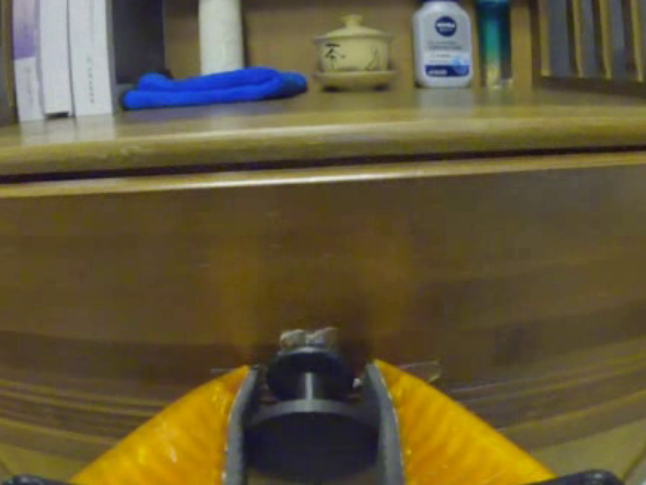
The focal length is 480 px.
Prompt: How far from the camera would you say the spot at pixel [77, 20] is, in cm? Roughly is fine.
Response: about 31cm

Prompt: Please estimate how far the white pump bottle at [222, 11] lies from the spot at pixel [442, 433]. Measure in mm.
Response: about 457mm

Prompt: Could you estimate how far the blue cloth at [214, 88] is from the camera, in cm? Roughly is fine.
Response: about 36cm

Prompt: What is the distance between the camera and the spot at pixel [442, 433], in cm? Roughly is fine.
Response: about 11cm

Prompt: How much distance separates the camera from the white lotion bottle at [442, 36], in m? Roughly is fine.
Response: about 0.43m

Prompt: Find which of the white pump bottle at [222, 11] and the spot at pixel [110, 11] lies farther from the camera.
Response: the white pump bottle at [222, 11]

